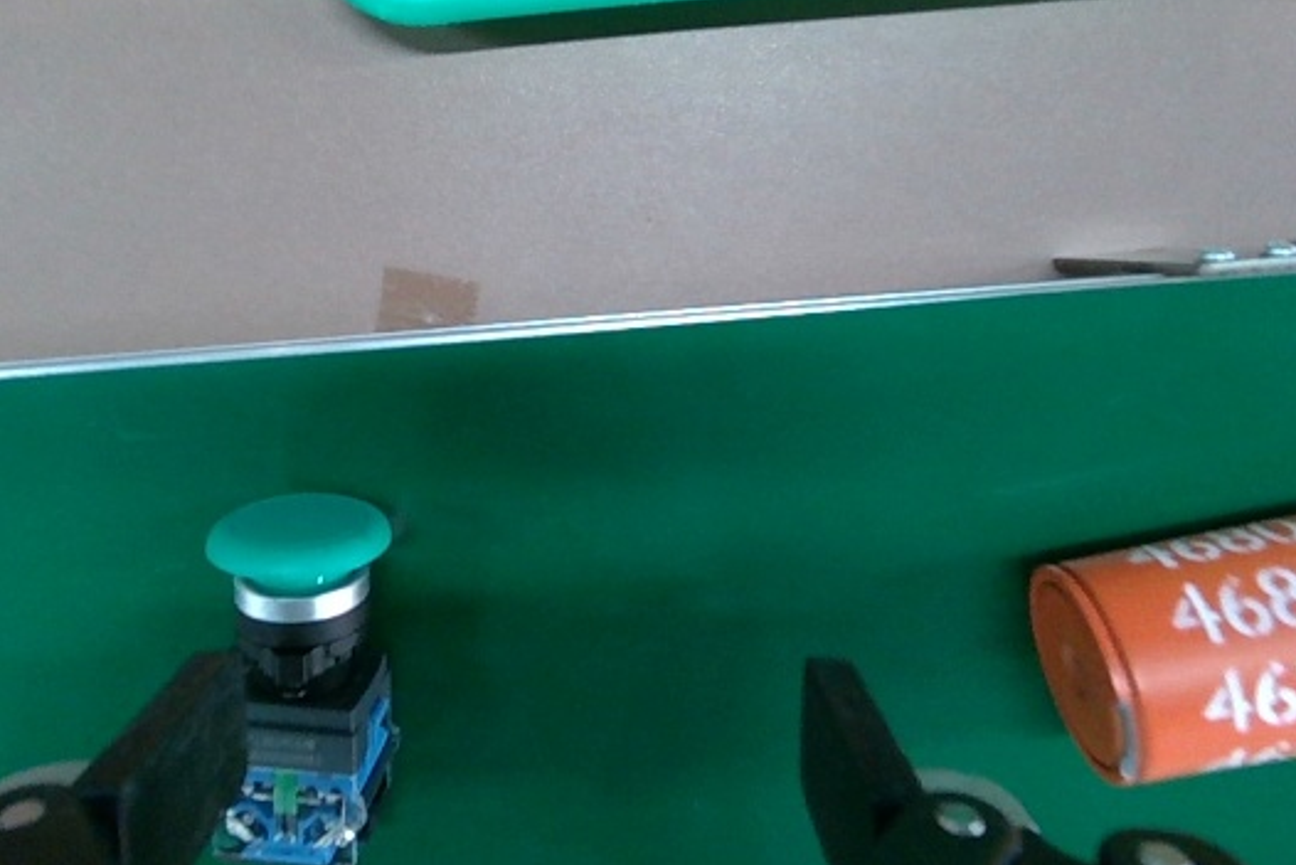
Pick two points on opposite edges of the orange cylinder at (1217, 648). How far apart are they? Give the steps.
Physical size: about 4.6 cm
Endpoints: (1198, 534), (1237, 767)
Size in pixels = sqrt((1237 - 1198)^2 + (767 - 534)^2) = 236 px
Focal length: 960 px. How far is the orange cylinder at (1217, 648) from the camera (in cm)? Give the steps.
Distance = focal length * physical size / size in pixels = 960 * 4.6 / 236 = 18.7 cm
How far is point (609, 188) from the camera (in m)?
0.281
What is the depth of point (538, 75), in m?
0.278
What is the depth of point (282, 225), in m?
0.286
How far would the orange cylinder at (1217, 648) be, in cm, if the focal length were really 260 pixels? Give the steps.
Distance = focal length * physical size / size in pixels = 260 * 4.6 / 236 = 5.1 cm
